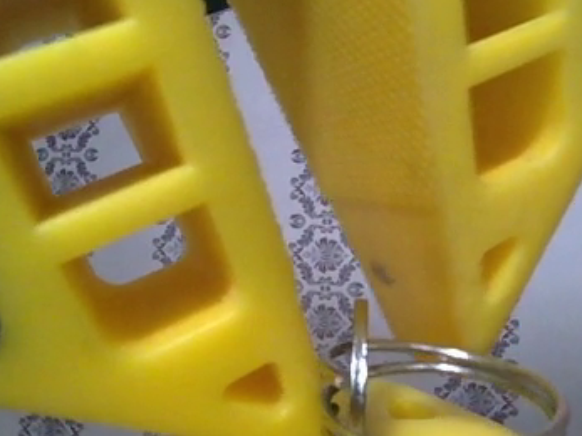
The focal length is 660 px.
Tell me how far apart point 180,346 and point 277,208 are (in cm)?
55.6

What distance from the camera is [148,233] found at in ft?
2.14

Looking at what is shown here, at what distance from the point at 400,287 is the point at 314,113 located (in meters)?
0.02

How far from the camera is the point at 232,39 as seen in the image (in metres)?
0.63

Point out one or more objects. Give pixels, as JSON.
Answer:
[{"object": "double wire key ring", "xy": [545, 413]}]

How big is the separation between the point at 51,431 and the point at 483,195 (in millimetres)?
694

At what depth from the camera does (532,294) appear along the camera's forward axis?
1.796 feet

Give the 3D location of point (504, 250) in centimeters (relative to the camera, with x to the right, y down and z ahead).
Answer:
(2.1, 0.3, 6.4)

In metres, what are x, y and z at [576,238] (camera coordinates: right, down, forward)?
(0.239, 0.018, 0.537)

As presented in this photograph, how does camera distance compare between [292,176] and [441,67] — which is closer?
[441,67]

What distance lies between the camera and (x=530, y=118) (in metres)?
0.06

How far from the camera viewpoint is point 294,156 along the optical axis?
611mm

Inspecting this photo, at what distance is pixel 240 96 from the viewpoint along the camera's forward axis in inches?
24.73

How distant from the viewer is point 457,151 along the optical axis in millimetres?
55

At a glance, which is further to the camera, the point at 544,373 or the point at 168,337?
the point at 544,373

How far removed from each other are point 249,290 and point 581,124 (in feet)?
0.11

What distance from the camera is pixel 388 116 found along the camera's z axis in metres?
0.06
